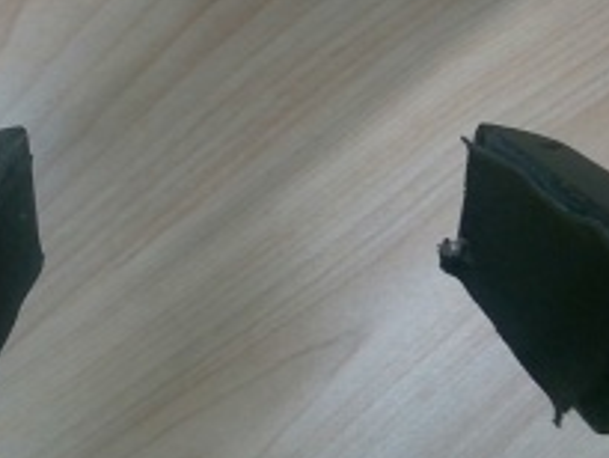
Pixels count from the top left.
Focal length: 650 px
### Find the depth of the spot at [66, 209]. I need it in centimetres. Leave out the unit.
15.5

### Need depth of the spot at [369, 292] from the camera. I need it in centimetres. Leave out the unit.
16.7

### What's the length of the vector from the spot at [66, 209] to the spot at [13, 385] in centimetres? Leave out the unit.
4.4

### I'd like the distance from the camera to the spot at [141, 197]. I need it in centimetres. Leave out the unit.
16.0

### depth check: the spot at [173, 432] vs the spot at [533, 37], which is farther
spot at [533, 37]

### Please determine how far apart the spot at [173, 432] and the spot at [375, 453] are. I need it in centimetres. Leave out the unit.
4.8

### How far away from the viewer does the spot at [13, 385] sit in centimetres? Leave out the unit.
14.7

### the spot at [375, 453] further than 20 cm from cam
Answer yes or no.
No.

